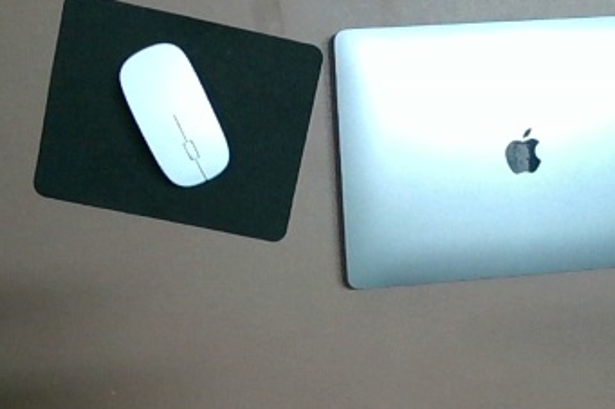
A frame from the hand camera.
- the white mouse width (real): 5.8cm
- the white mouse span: 10.9cm
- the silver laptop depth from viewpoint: 57.7cm
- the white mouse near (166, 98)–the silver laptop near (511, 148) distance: 28.2cm
